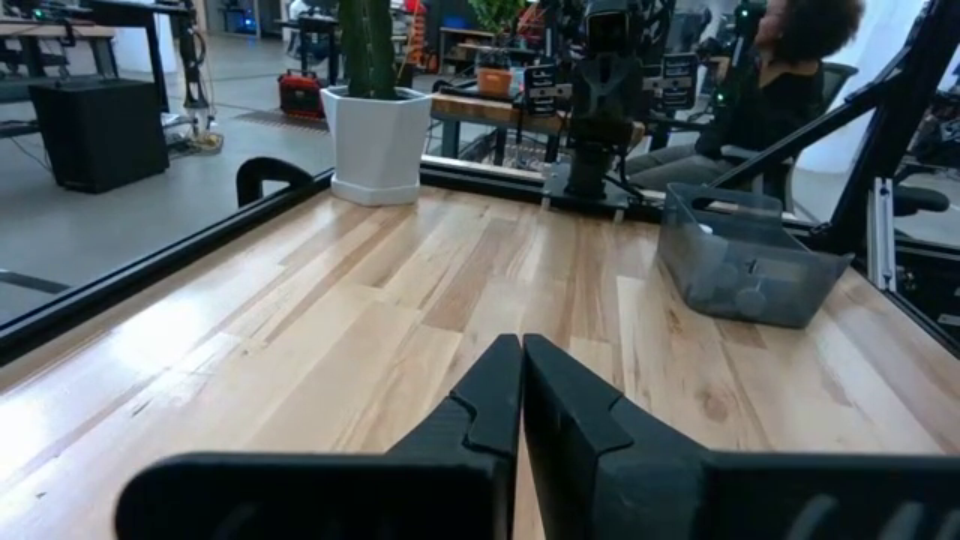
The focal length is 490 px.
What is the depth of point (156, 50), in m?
3.822
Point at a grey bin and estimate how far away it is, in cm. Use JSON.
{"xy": [747, 275], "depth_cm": 45.6}
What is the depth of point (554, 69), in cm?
64.6
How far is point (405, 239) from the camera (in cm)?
57.7
